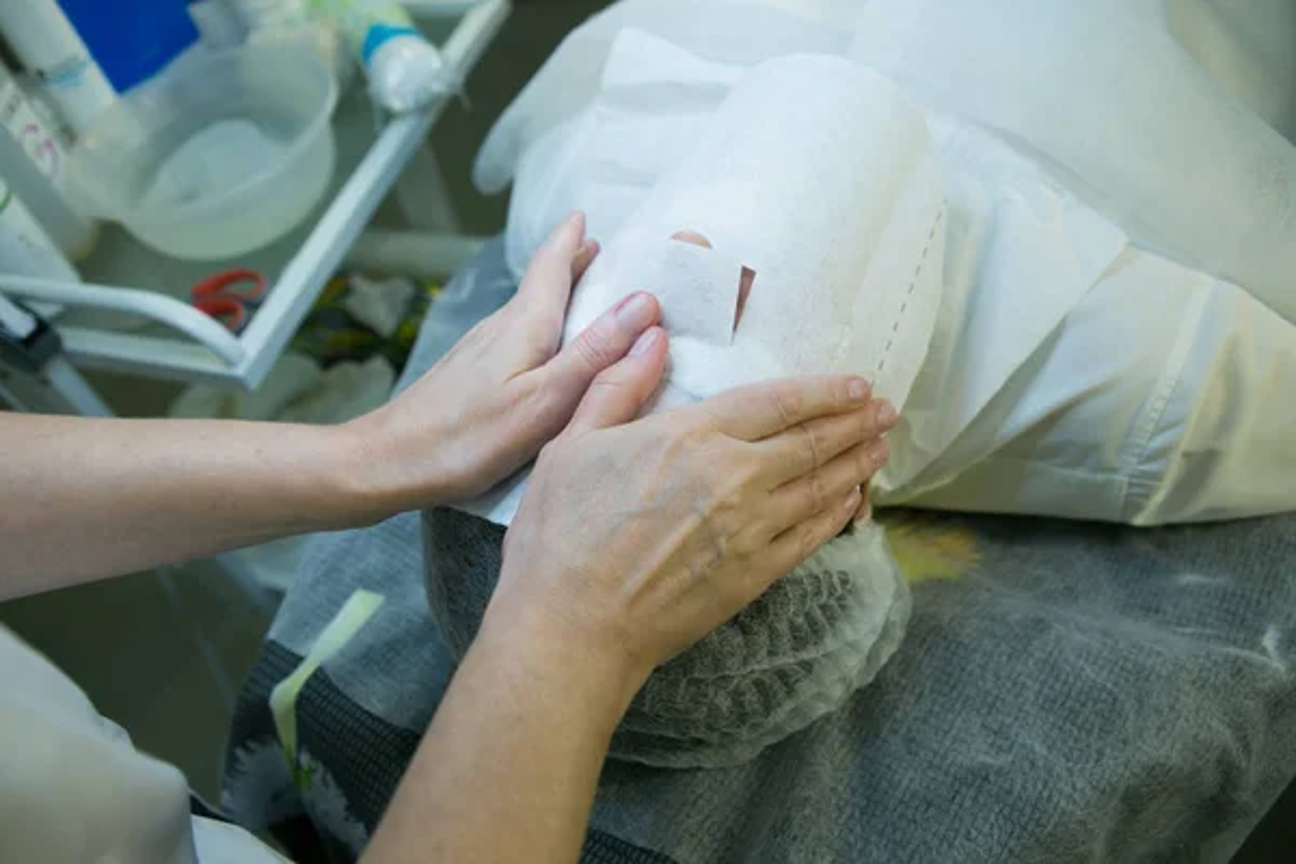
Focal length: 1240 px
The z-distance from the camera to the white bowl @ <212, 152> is 80.9 centimetres.
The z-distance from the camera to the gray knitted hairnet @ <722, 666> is 50.1 centimetres.
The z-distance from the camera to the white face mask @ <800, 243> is 51.2 centimetres.
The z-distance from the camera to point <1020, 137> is 59.1 centimetres.
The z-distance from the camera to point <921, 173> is 55.6 centimetres.
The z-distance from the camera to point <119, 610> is 108.2 centimetres.
